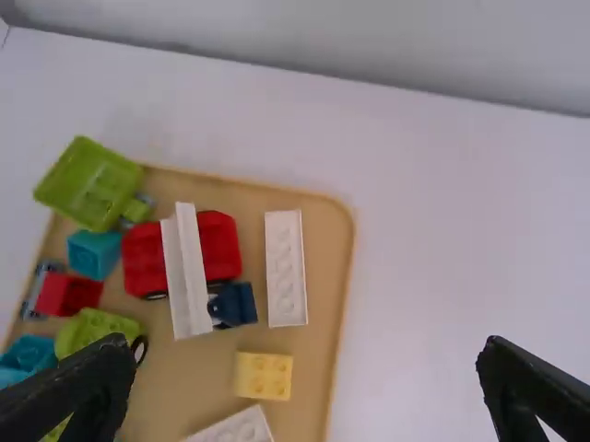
How long is the long white brick located at (x=286, y=267) in reality in centimetres?
The overall length of the long white brick located at (x=286, y=267) works out to 9.6 cm.

Determine whether the yellow brick located at (x=265, y=375) is wider than 3 cm. Answer yes or no.
Yes.

Estimate depth: the long white brick located at (x=286, y=267). Report lengths in centimetres.
In camera coordinates, the long white brick located at (x=286, y=267) has a depth of 30.2 cm.

Before the grasp: does the long white brick located at (x=286, y=267) fit within a 8 cm grip aperture? Answer yes or no.
Yes.

How far is it from the yellow brick located at (x=265, y=375) over to the long white brick located at (x=286, y=267) in centimetres?
The Euclidean distance from the yellow brick located at (x=265, y=375) to the long white brick located at (x=286, y=267) measures 8.5 cm.

